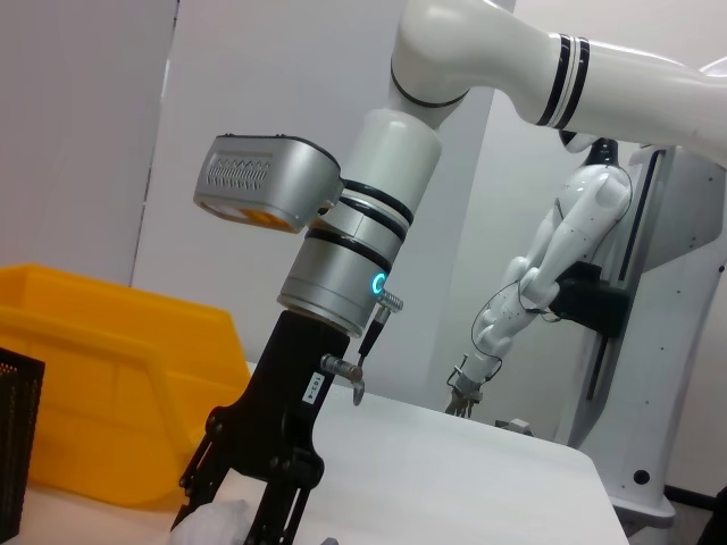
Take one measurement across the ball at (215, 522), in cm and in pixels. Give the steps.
True size ~ 3.8 cm
Edges: (181, 522), (250, 522)
Size in pixels = 250 - 181 = 69 px
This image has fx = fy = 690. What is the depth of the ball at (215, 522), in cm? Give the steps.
Depth = focal length * true size / size in pixels = 690 * 3.8 / 69 = 38.0 cm
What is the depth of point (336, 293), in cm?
40.6
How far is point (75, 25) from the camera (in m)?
0.67
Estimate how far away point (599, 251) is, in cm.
199.3
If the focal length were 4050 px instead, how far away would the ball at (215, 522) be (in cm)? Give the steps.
Depth = focal length * true size / size in pixels = 4050 * 3.8 / 69 = 223.0 cm
